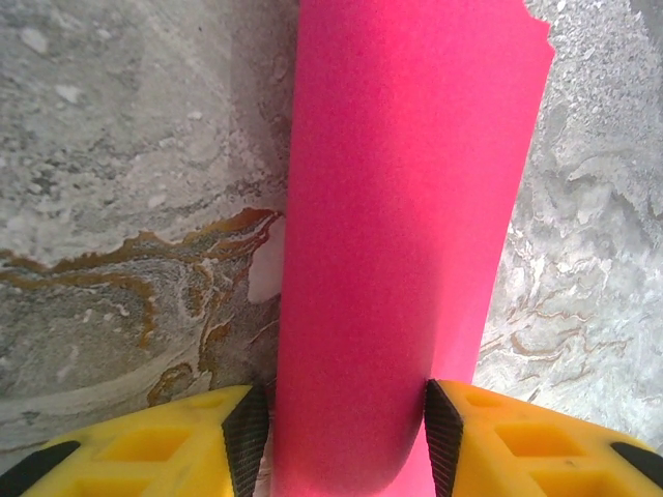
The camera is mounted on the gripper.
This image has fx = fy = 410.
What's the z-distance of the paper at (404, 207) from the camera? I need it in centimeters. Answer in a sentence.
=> Relative to the camera, the paper at (404, 207) sits at a depth of 7.5 centimeters.
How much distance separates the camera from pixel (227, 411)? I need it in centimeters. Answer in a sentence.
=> Along the camera's viewing axis, pixel (227, 411) is 7.3 centimeters out.
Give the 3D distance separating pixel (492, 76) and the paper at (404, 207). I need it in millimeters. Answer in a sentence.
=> A string stretched from pixel (492, 76) to the paper at (404, 207) would measure 40 millimeters.
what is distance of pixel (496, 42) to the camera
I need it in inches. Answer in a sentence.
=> Pixel (496, 42) has a depth from the camera of 3.4 inches.
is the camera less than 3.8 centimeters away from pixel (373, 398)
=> no
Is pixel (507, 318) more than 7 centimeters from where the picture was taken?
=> yes
